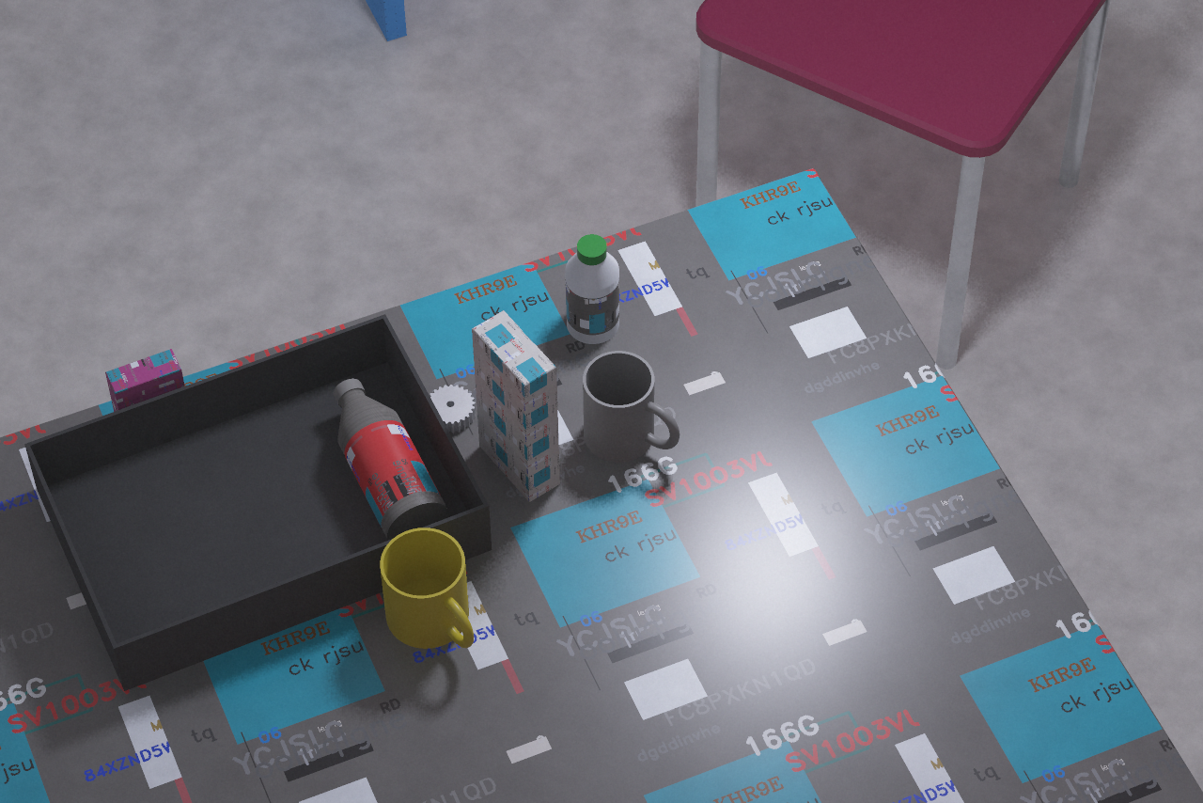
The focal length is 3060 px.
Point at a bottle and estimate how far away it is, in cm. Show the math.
Position in the image: (386, 463)
Edges: (352, 471), (411, 441)
Apparent span = sqrt((411 - 352)**2 + (471 - 441)**2) = 66 px
Physical span ~ 6.4 cm
Distance = focal length * physical span / apparent span = 3060 * 6.4 / 66 = 296.7 cm
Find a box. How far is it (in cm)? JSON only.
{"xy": [516, 405], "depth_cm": 292.2}
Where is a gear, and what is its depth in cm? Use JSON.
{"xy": [454, 407], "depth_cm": 308.0}
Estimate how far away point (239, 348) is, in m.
4.200
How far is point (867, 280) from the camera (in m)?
3.197
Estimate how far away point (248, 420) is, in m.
3.089
